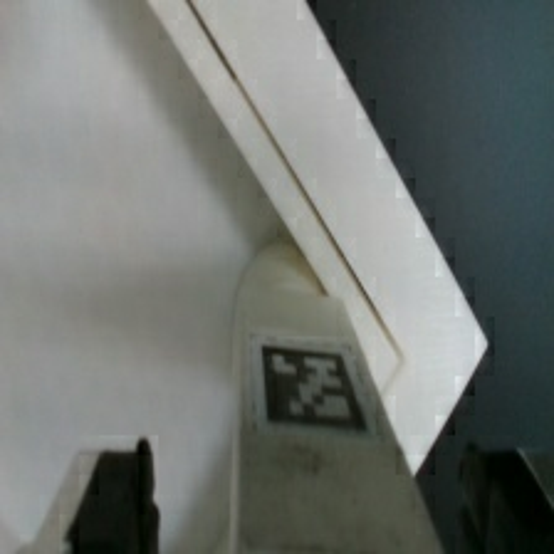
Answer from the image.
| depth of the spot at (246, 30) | 10.2 centimeters. |
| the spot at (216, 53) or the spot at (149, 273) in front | The spot at (216, 53). |
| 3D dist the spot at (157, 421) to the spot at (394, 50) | 11.6 centimeters. |
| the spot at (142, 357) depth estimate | 14.4 centimeters. |
